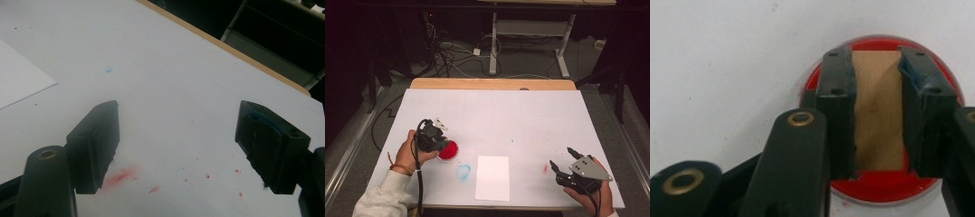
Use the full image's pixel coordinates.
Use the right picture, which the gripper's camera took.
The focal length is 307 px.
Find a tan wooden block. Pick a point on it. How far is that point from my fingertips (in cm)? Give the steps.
Where the fingertips would meet: at (871, 79), depth: about 10.8 cm
Tan wooden block: at (878, 109), depth: about 10.2 cm
Forward = object depth - fingertip depth = 10.2 - 10.8 = -0.6 cm
Right of the fingertips: about 0.2 cm
Down from the fingertips: about 1.0 cm
Straight-line distance = sqrt(forward^2 + right^2 + down^2) = sqrt((-0.6)^2 + 0.2^2 + 1.0^2) = 1.2 cm
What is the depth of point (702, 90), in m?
0.163
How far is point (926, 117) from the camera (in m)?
0.084
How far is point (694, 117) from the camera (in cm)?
16.1
